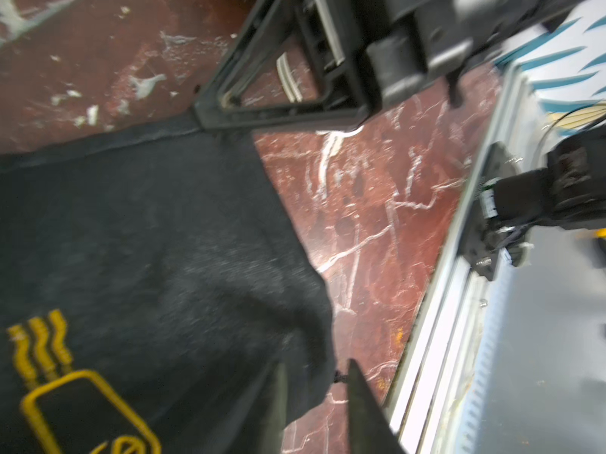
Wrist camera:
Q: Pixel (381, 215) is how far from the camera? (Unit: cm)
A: Approximately 26.6 cm
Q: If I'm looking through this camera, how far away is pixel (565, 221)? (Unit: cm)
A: Approximately 26.1 cm
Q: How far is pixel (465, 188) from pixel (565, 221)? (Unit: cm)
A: Approximately 10.9 cm
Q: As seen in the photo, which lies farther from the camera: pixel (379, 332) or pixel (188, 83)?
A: Pixel (379, 332)
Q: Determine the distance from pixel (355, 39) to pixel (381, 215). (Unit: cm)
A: Approximately 18.8 cm
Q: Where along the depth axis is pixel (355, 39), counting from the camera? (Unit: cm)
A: Approximately 9.9 cm
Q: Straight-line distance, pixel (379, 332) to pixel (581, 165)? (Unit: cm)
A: Approximately 25.4 cm
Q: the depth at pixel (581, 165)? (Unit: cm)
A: Approximately 24.1 cm
